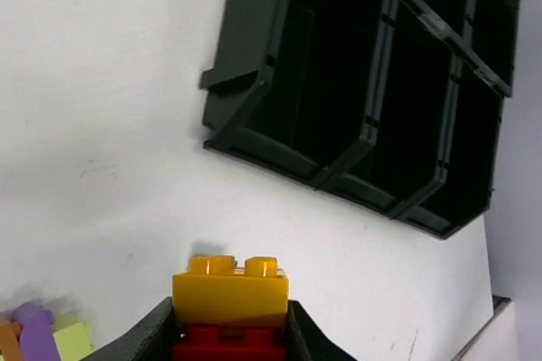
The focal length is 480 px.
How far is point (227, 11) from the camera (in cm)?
38.3
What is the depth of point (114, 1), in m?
0.329
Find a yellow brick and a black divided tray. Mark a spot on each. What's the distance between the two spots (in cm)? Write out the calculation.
Yellow brick: pixel (218, 294), depth ≈ 13.2 cm
Black divided tray: pixel (357, 80), depth ≈ 40.2 cm
Offset in the image plane ≈ 18.2 cm
Depth offset = 40.2 - 13.2 = 27.0 cm
Straight-line distance = sqrt(offset in the image plane^2 + depth offset^2) = sqrt(18.2^2 + 27.0^2) = 32.6 cm
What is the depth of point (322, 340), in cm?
10.5
